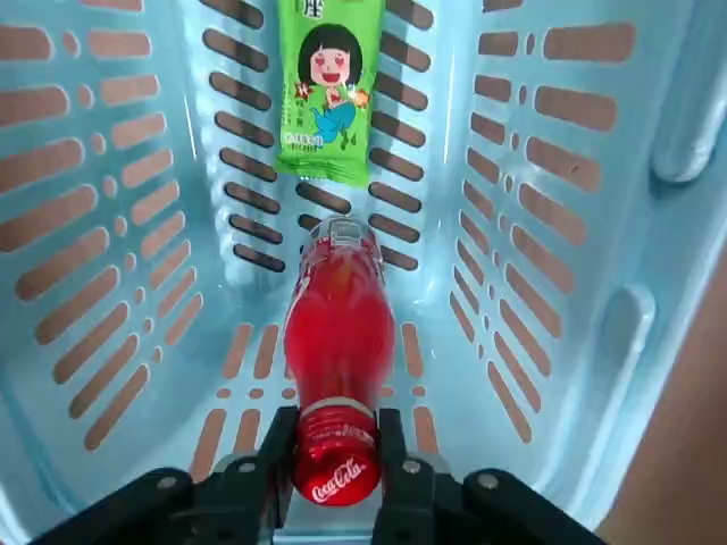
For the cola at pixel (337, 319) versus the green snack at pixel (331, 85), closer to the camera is the cola.
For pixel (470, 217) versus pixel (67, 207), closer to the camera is pixel (67, 207).
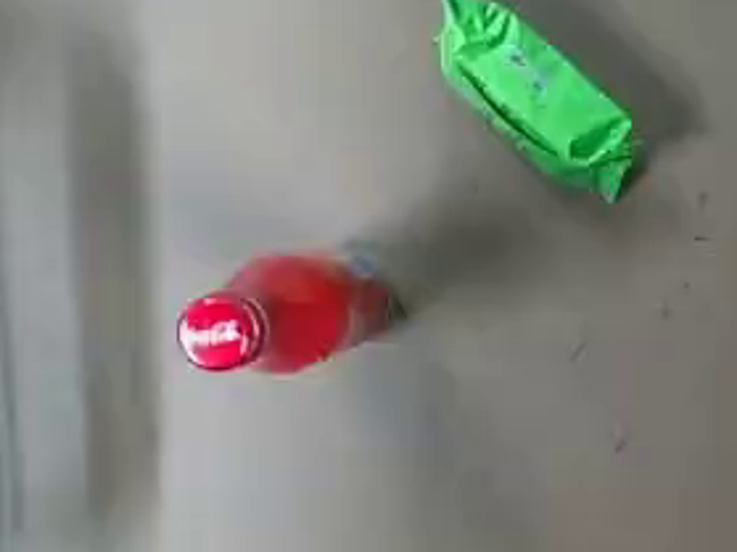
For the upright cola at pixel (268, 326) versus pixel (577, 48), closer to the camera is the upright cola at pixel (268, 326).
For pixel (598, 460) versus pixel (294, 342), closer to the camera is pixel (294, 342).
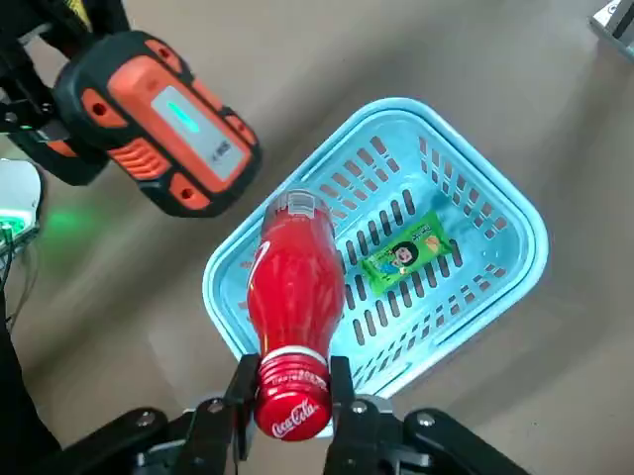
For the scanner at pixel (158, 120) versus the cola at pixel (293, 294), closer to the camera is the cola.
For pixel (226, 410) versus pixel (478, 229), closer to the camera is pixel (226, 410).
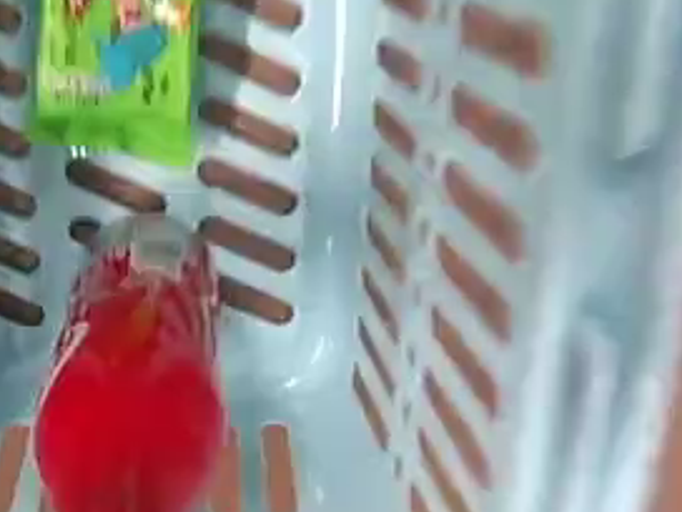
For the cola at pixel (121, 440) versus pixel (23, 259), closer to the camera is the cola at pixel (121, 440).
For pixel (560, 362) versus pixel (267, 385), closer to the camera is pixel (560, 362).
